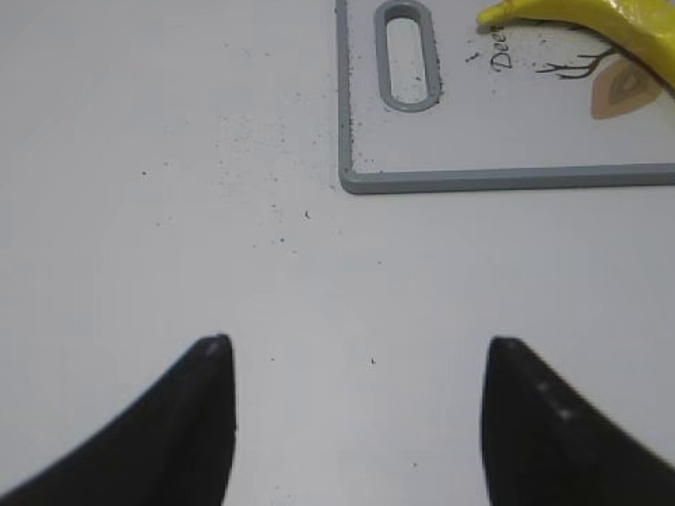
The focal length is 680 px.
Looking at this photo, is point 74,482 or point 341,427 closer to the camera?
point 74,482

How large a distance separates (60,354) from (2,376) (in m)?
0.030

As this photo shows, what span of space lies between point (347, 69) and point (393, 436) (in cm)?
25.2

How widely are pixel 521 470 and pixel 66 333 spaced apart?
324mm

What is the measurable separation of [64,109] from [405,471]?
1.073 feet

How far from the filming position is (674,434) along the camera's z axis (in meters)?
0.322

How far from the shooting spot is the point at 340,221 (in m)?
0.400

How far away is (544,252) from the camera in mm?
378

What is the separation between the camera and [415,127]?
0.430 m

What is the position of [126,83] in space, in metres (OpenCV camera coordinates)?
(-0.147, -0.119, 0.476)

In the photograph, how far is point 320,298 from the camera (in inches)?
14.73

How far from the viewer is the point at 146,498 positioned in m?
0.076

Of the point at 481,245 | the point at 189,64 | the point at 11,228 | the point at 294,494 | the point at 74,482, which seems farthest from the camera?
the point at 189,64

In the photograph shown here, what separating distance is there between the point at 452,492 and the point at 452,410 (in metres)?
0.037

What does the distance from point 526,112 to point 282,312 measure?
0.200 metres

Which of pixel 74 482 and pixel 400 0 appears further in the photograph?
pixel 400 0

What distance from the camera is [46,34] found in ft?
1.680

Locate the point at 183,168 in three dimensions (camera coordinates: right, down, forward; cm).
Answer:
(-9.7, -5.3, 43.0)

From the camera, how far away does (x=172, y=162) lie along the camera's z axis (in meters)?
0.434

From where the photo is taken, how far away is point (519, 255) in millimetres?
379

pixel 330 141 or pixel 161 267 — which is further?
pixel 330 141

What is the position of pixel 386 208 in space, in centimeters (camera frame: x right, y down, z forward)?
(2.9, -2.6, 40.2)

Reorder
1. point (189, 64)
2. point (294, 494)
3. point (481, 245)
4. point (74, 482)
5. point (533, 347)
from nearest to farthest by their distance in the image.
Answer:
point (74, 482), point (294, 494), point (533, 347), point (481, 245), point (189, 64)
